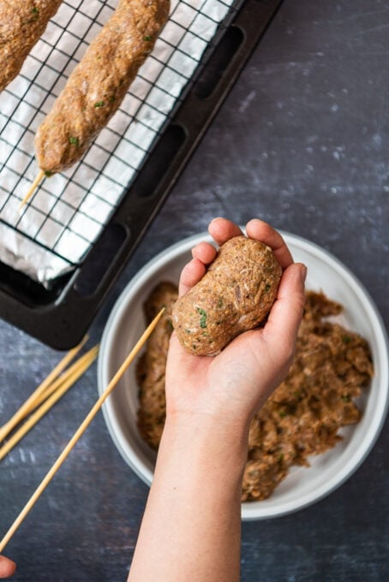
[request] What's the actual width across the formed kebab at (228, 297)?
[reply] Approx. 4.8 cm
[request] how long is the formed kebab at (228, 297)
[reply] Approx. 8.5 cm
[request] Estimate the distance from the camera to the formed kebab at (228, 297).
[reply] Approx. 69.6 cm
